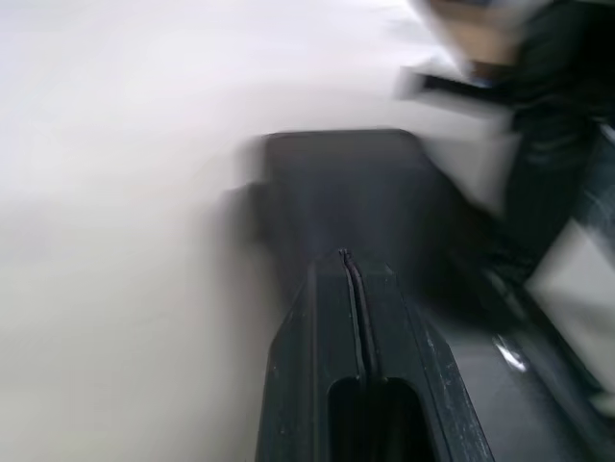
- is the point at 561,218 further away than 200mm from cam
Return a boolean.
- false
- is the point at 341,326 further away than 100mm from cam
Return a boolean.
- false
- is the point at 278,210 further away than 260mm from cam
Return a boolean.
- false
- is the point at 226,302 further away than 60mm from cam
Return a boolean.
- true
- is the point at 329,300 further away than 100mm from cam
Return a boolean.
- false
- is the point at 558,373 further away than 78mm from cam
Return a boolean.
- true
